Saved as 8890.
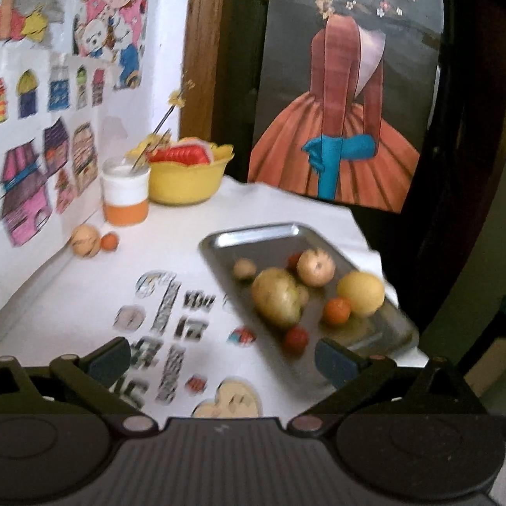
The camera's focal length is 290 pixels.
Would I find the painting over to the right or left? right
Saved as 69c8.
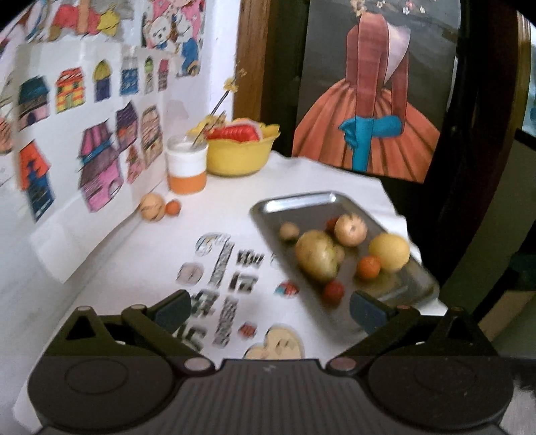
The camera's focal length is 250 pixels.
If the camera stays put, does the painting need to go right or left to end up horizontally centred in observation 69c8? left
